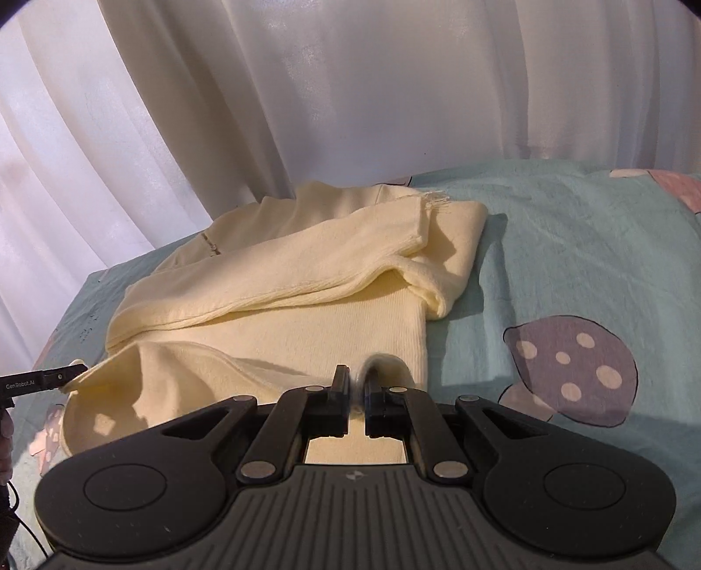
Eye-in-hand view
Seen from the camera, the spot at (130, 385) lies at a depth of 19.1 centimetres.
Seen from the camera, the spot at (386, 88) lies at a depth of 34.9 centimetres.
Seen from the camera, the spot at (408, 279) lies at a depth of 22.5 centimetres.
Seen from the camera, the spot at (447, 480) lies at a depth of 5.4 centimetres.
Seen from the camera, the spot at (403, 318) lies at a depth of 21.7 centimetres.
